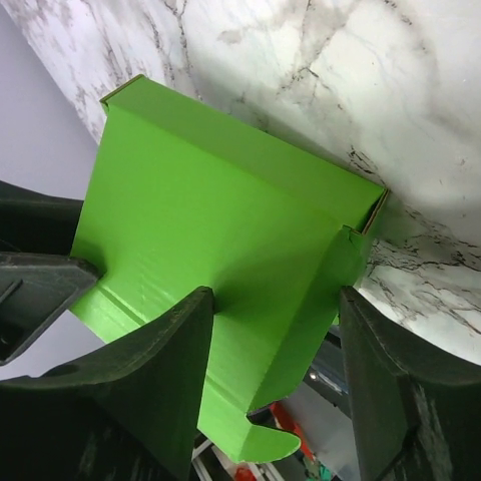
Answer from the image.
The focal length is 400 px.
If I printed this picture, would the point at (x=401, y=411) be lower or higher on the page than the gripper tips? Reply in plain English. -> The point at (x=401, y=411) is lower in the picture.
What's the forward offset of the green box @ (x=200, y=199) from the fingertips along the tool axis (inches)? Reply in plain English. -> Projected onto the approach axis, the distance from the fingertips to the green box @ (x=200, y=199) comes to 1.1 in.
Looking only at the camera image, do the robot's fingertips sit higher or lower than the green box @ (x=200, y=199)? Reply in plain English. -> The robot's fingertips are lower in the camera image.
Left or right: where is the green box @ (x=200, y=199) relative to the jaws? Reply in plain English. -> The side of the gripper that the green box @ (x=200, y=199) is on is the left.
